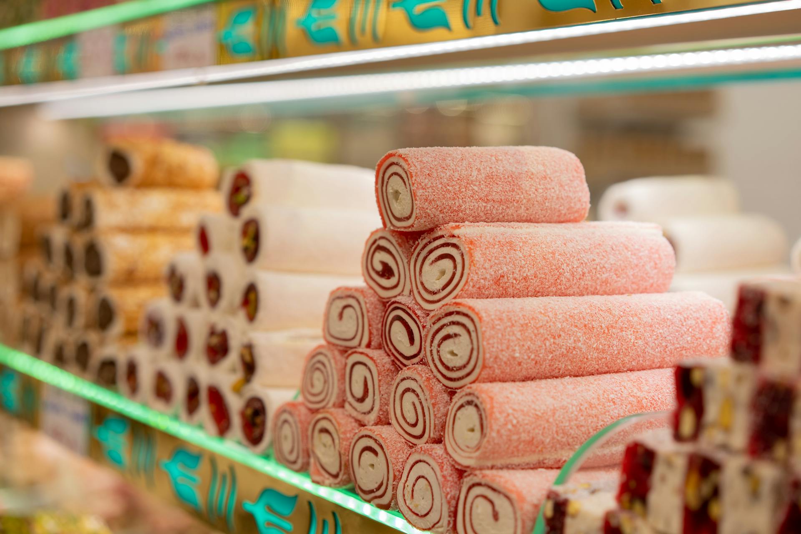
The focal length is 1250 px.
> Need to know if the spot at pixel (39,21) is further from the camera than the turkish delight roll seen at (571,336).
Yep.
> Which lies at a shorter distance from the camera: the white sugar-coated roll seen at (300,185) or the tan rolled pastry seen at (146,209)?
The white sugar-coated roll.
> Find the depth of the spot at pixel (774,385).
~509 mm.
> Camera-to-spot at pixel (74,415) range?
~987 mm.
